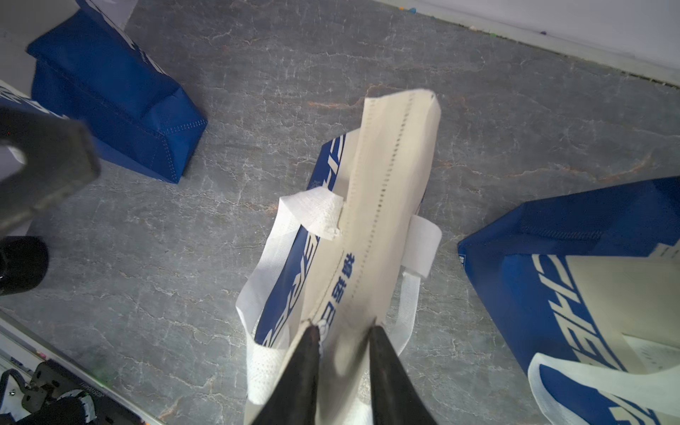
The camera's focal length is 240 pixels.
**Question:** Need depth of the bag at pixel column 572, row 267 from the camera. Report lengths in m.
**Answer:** 0.159

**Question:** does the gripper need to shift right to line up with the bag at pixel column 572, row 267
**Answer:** Yep

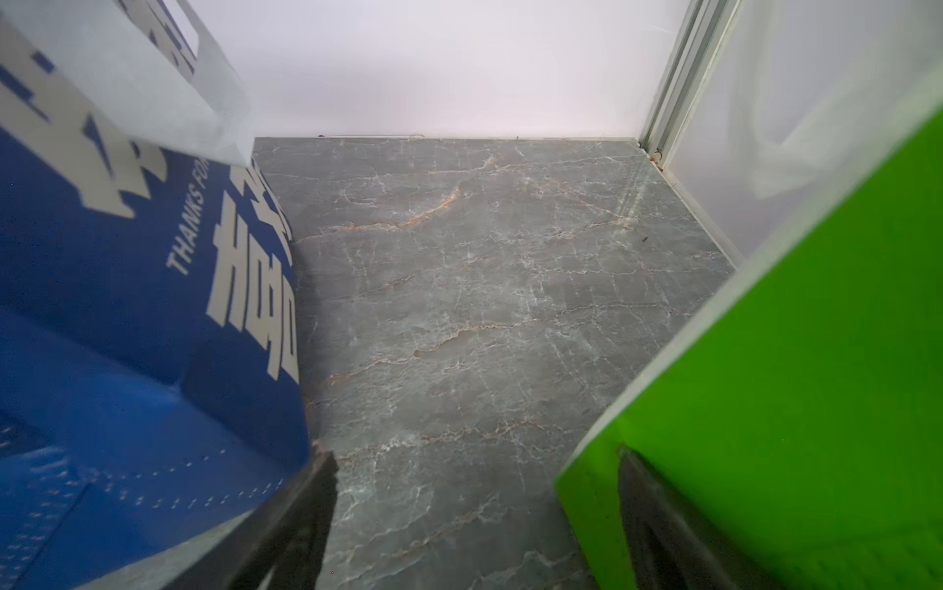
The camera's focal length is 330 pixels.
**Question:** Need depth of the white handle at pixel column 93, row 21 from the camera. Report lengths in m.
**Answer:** 0.091

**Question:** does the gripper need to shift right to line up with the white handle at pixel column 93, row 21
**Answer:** Nope

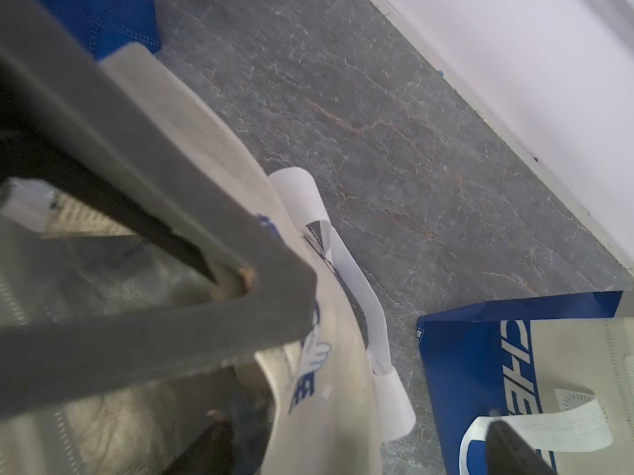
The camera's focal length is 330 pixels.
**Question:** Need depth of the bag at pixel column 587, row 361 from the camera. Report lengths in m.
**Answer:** 0.212

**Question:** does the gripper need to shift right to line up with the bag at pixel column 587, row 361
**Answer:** Yep

